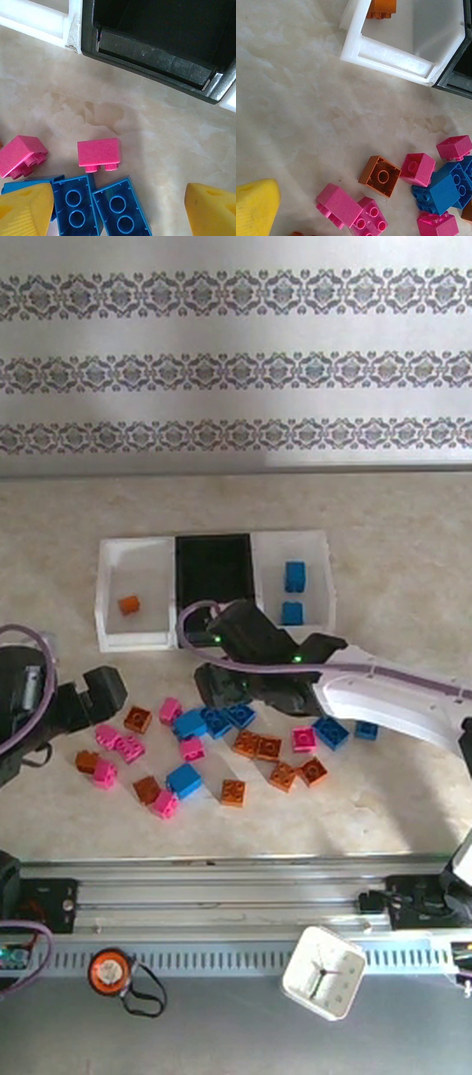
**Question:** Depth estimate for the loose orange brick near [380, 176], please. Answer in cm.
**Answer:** 20.3

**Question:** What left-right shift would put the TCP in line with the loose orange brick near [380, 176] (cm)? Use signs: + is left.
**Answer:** -0.5

